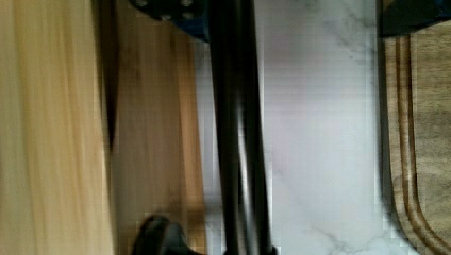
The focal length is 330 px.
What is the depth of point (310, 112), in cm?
22.5
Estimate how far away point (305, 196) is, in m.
0.227
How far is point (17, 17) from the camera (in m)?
0.112
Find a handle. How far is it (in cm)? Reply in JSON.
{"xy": [237, 132], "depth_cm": 14.3}
